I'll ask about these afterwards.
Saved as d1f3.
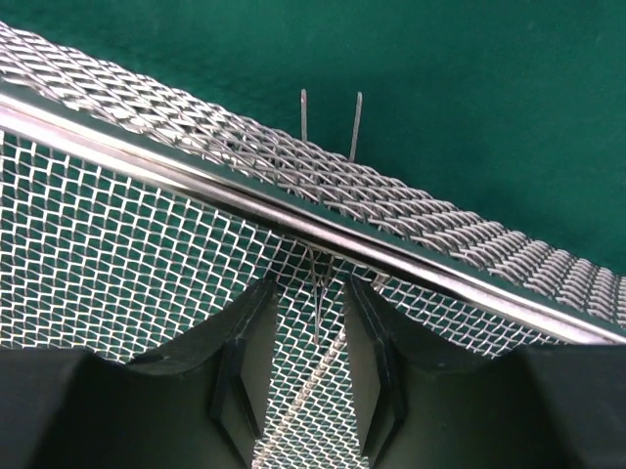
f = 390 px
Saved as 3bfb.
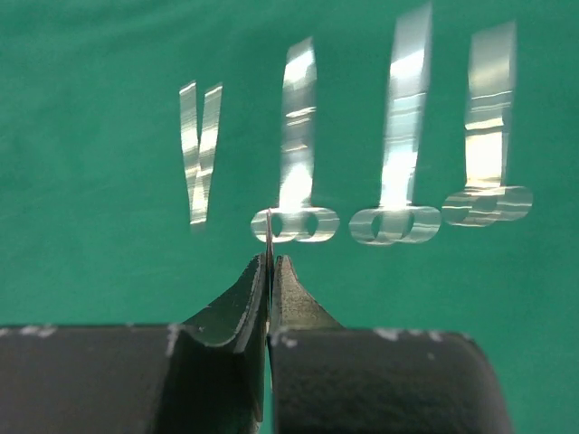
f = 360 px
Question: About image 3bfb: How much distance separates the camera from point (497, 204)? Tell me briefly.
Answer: It's roughly 26.4cm from the lens.

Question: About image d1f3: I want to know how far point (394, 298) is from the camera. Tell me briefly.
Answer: It's about 16.0cm away.

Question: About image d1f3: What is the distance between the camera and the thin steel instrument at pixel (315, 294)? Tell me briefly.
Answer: About 15.3cm from the camera.

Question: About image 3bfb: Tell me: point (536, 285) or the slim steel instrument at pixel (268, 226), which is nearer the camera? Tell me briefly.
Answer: Looks like the slim steel instrument at pixel (268, 226).

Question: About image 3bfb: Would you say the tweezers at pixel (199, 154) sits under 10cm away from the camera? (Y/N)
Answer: N

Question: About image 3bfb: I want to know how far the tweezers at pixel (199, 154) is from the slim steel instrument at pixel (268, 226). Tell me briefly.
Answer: Around 6.9cm, point to point.

